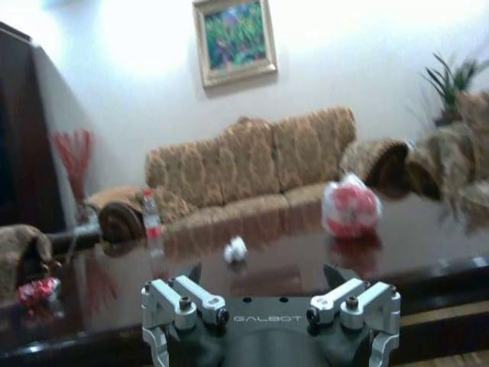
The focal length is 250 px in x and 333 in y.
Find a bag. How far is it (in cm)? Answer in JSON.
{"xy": [351, 206], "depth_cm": 71.3}
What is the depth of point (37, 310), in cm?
73.0
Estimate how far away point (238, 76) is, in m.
2.53
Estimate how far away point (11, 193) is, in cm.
236.9
